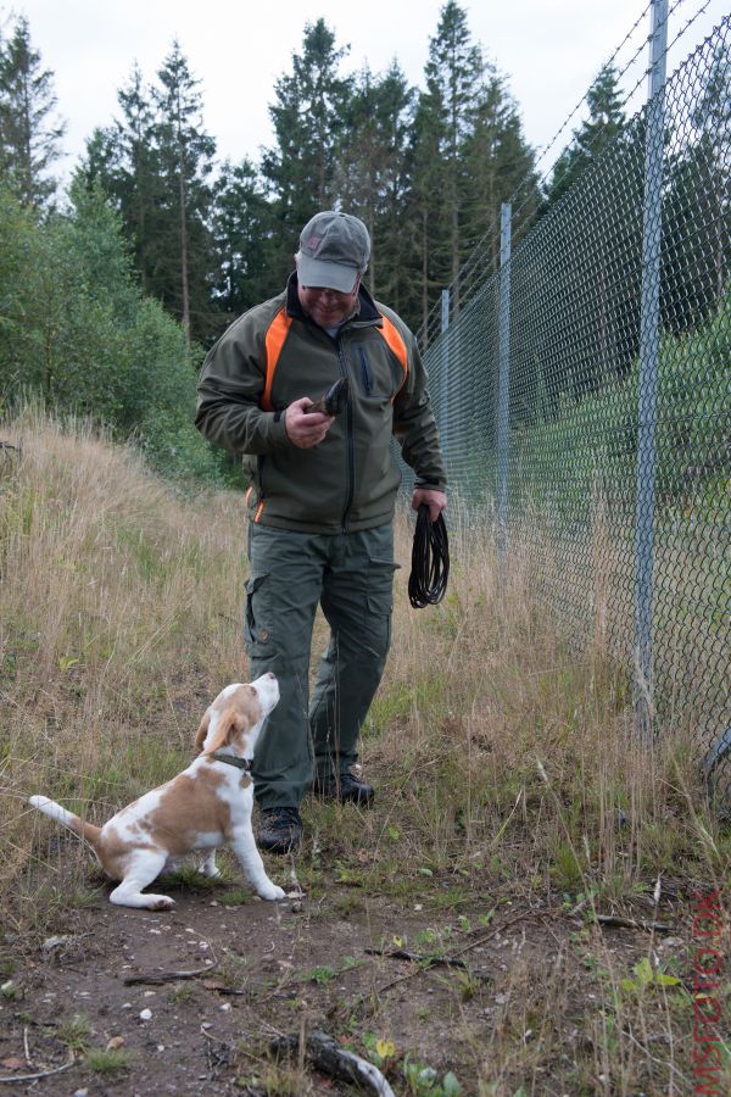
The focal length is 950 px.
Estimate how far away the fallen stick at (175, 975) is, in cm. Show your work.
Opposite edges: (123, 983), (210, 972)
True size ≈ 24.7 cm
Apparent size = √((210 − 123)² + (983 − 972)²) = 88 px
Distance from the camera = focal length × true size / apparent size = 950 × 24.7 / 88 = 266.6 cm
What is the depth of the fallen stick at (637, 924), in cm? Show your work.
Opposite edges: (596, 920), (670, 928)
True size ≈ 23.2 cm
Apparent size = √((670 − 596)² + (928 − 920)²) = 74 px
Distance from the camera = focal length × true size / apparent size = 950 × 23.2 / 74 = 297.8 cm
